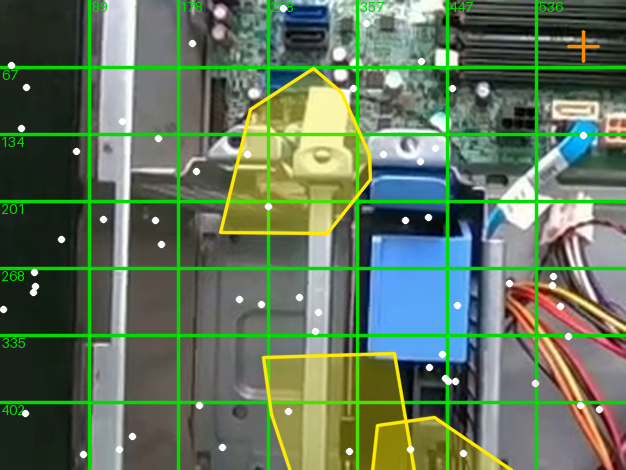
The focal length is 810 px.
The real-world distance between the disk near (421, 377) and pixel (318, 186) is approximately 4.6 centimetres.
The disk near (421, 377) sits 17.0 centimetres from the camera.
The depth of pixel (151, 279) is 26.5 centimetres.
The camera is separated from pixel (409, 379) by 17.0 centimetres.
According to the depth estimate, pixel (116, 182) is 16.4 centimetres from the camera.
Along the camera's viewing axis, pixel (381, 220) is 17.1 centimetres out.
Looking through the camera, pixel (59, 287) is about 15.8 centimetres away.
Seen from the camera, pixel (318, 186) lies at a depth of 17.2 centimetres.
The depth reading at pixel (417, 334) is 16.6 centimetres.
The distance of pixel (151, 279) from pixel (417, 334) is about 12.3 centimetres.
